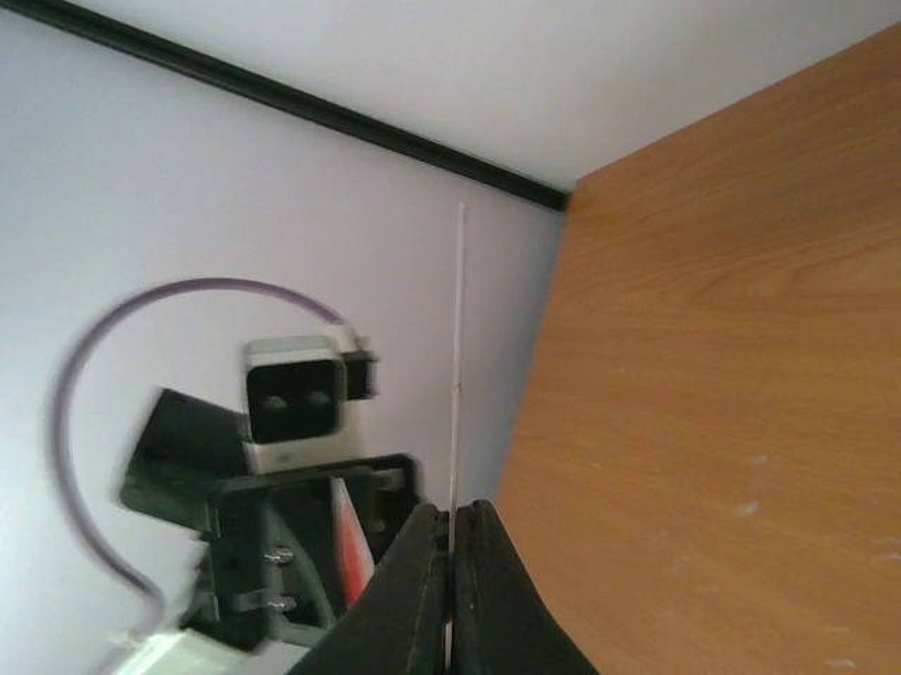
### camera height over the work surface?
366 mm.

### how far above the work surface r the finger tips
327 mm.

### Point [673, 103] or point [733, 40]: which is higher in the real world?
Point [733, 40].

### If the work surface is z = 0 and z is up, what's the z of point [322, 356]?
342 mm.

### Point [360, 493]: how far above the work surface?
312 mm.

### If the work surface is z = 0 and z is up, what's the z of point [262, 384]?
362 mm.

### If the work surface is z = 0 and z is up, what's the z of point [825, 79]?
0 mm.

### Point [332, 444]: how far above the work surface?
324 mm.

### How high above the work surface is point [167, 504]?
392 mm.

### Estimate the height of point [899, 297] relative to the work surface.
0 mm.

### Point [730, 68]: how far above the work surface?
39 mm.

